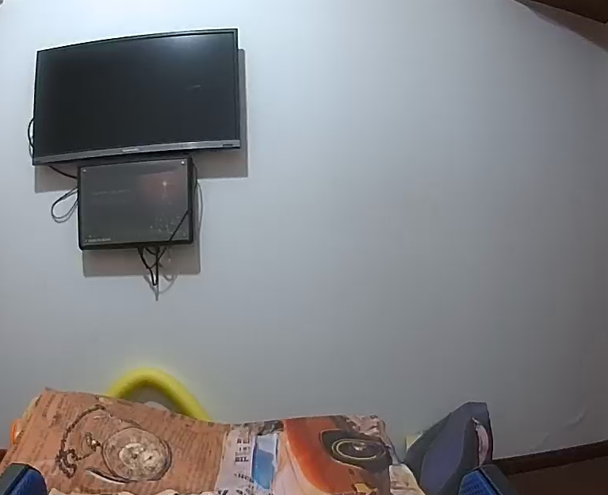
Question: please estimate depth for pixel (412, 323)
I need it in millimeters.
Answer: 1726 mm

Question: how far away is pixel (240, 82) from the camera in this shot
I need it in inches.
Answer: 64.7 in

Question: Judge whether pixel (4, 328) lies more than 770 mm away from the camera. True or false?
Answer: true

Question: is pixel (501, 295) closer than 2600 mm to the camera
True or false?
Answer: true

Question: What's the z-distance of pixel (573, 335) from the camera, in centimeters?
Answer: 182.8 cm

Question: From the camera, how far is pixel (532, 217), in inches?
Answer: 70.7 in

